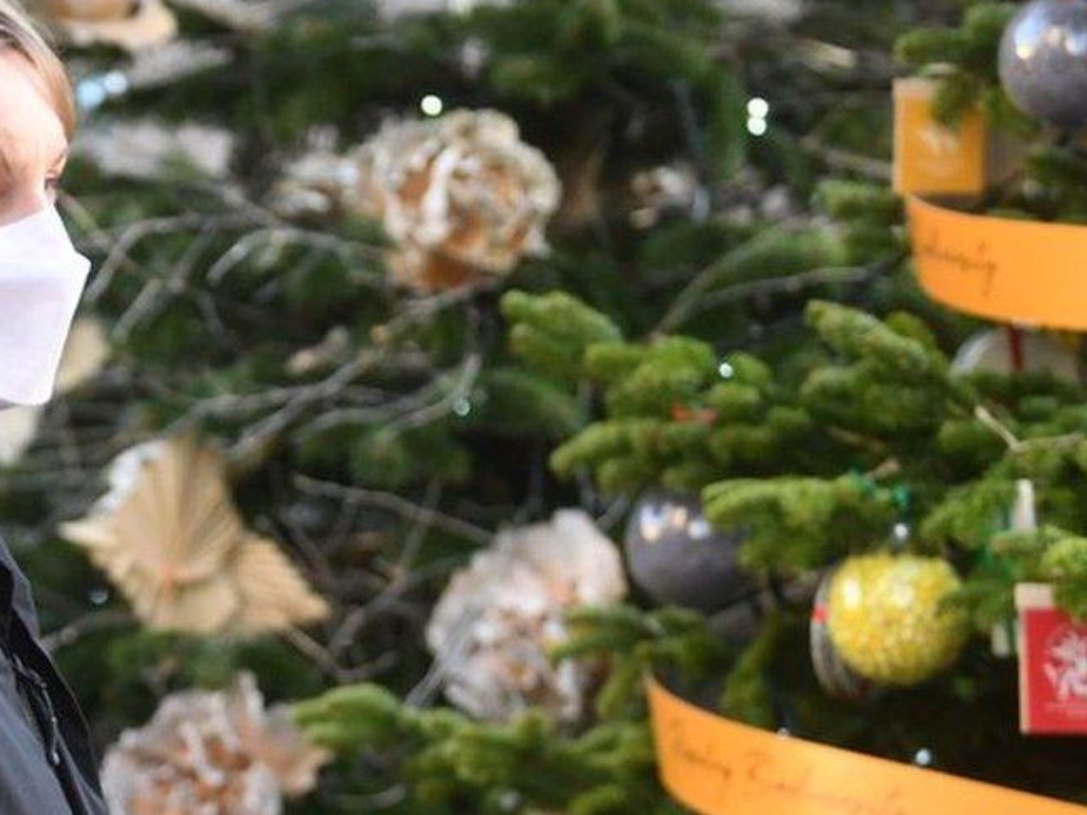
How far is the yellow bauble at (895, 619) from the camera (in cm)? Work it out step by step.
Edges: (823, 619), (968, 619)
Physical size ≈ 14.8 cm
Apparent size = 968 - 823 = 145 px
Focal length ≈ 5920 px
Depth = focal length × physical size / apparent size = 5920 × 14.8 / 145 = 604.2 cm
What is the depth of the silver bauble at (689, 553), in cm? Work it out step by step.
Edges: (629, 575), (750, 576)
Physical size ≈ 14.3 cm
Apparent size = √((750 - 629)² + (576 - 575)²) = 121 px
Depth = focal length × physical size / apparent size = 5920 × 14.3 / 121 = 699.6 cm
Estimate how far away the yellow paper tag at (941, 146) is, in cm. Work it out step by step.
Edges: (926, 78), (926, 197)
Physical size ≈ 13.5 cm
Apparent size = 197 - 78 = 119 px
Depth = focal length × physical size / apparent size = 5920 × 13.5 / 119 = 671.6 cm
